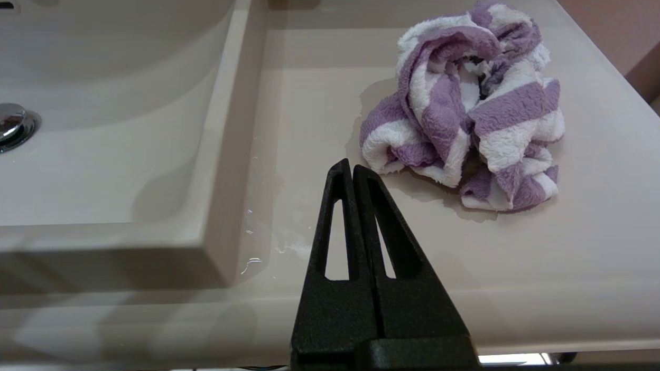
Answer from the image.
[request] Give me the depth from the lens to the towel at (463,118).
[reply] 23.3 centimetres
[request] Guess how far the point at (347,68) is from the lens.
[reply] 34.5 centimetres
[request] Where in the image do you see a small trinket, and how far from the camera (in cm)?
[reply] Not in view
